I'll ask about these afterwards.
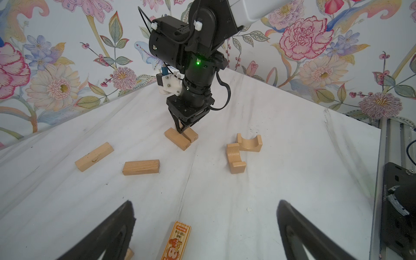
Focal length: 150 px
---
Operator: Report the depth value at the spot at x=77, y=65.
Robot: Seen from the camera, the spot at x=77, y=65 lies at a depth of 45.2 centimetres.
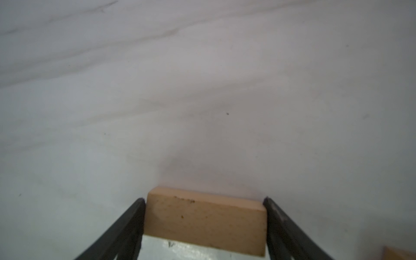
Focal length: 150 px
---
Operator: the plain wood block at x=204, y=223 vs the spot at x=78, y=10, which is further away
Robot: Of the plain wood block at x=204, y=223 and the spot at x=78, y=10, the one sitting further away is the spot at x=78, y=10.
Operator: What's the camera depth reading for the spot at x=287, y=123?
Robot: The spot at x=287, y=123 sits 10.0 centimetres from the camera.
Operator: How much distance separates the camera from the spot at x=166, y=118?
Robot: In this image, the depth of the spot at x=166, y=118 is roughly 10.8 centimetres.
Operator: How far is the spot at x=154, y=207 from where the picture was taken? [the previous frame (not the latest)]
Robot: The spot at x=154, y=207 is at a depth of 28.2 centimetres.
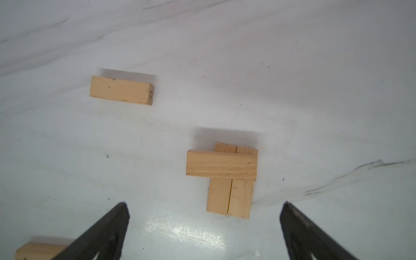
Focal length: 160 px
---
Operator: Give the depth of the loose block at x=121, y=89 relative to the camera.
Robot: The estimated depth of the loose block at x=121, y=89 from the camera is 18.6 centimetres.
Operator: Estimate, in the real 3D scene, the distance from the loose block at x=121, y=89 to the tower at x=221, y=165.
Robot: Going straight from the loose block at x=121, y=89 to the tower at x=221, y=165 covers 14.4 centimetres.
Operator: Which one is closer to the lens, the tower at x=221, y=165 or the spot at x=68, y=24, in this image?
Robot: For the tower at x=221, y=165 versus the spot at x=68, y=24, closer to the camera is the tower at x=221, y=165.
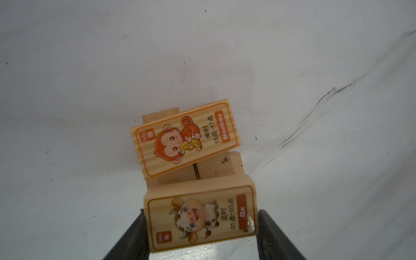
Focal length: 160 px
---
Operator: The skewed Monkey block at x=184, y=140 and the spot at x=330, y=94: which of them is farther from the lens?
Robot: Given the skewed Monkey block at x=184, y=140 and the spot at x=330, y=94, the farther one from the lens is the spot at x=330, y=94.
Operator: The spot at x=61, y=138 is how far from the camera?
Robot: The spot at x=61, y=138 appears at a camera distance of 13.2 centimetres.
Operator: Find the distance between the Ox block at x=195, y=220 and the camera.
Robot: In this image, the depth of the Ox block at x=195, y=220 is roughly 8.7 centimetres.
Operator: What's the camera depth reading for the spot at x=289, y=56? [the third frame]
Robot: Along the camera's viewing axis, the spot at x=289, y=56 is 18.9 centimetres out.
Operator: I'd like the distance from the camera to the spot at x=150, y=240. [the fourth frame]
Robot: Along the camera's viewing axis, the spot at x=150, y=240 is 8.4 centimetres out.
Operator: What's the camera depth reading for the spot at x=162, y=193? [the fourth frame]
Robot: The distance between the lens and the spot at x=162, y=193 is 8.7 centimetres.
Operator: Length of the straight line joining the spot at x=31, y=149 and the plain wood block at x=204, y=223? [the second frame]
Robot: Between the spot at x=31, y=149 and the plain wood block at x=204, y=223, the distance is 14.9 centimetres.
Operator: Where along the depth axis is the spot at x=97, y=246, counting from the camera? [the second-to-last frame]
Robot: The estimated depth of the spot at x=97, y=246 from the camera is 7.0 centimetres.
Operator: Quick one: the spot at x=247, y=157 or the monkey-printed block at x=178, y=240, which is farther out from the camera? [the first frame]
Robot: Checking the monkey-printed block at x=178, y=240 against the spot at x=247, y=157, the farther from the camera turns out to be the spot at x=247, y=157.
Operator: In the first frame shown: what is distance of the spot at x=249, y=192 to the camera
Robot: The spot at x=249, y=192 has a depth from the camera of 30.3 centimetres.
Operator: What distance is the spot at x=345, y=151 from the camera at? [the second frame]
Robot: Judging by eye, the spot at x=345, y=151 is 9.6 centimetres from the camera.
